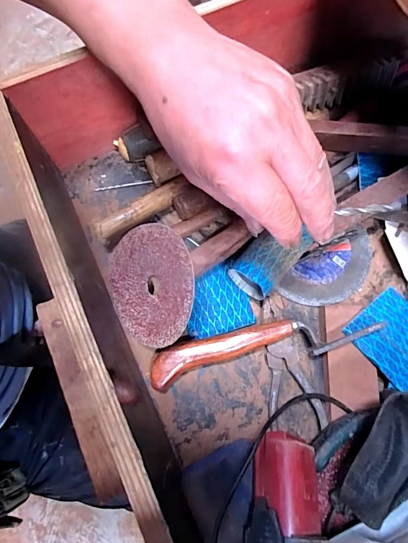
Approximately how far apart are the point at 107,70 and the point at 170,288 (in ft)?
0.569

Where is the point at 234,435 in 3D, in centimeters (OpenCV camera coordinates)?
(2.4, 13.3, 27.9)

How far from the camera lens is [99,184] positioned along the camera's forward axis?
13.43 inches

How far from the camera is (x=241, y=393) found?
0.289 metres

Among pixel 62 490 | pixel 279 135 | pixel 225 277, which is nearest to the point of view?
pixel 279 135

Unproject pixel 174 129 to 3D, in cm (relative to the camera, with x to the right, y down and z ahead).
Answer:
(-1.6, -7.9, 19.7)

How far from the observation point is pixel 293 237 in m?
0.221

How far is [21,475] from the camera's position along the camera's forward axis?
0.434 metres

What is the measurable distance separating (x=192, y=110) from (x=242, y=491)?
248 mm

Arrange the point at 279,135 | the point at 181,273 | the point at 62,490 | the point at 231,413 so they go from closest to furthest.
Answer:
1. the point at 279,135
2. the point at 181,273
3. the point at 231,413
4. the point at 62,490

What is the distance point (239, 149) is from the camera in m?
0.182

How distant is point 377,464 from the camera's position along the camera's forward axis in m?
0.220

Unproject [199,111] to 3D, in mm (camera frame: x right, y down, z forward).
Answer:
(-2, -84, 185)

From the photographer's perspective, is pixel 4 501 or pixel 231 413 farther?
pixel 4 501

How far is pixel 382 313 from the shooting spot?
29.4 centimetres

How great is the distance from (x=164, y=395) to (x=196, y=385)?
0.028 metres

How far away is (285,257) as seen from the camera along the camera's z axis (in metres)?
0.284

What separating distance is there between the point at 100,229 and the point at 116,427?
17.3cm

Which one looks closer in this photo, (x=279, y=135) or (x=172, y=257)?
(x=279, y=135)

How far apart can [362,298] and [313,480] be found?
0.159 metres

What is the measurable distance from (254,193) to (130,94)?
171 mm

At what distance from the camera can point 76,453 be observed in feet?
1.455

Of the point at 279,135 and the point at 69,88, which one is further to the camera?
the point at 69,88
